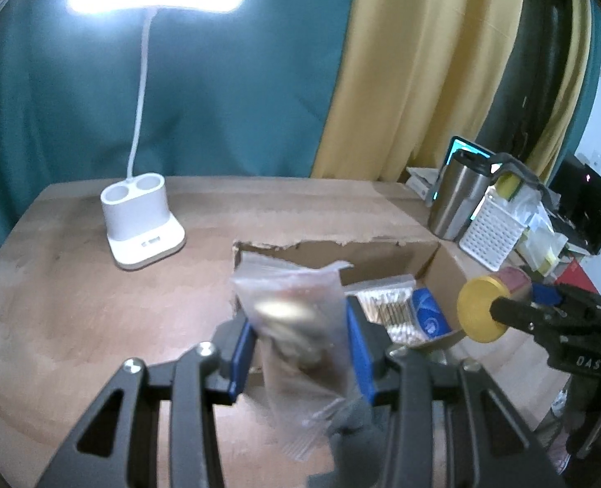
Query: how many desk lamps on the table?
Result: one
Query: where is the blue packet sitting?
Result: in the open cardboard box
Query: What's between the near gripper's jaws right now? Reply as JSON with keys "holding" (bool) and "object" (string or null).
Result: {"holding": true, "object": "clear plastic bag"}
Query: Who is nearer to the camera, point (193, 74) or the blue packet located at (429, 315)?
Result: blue packet located at (429, 315)
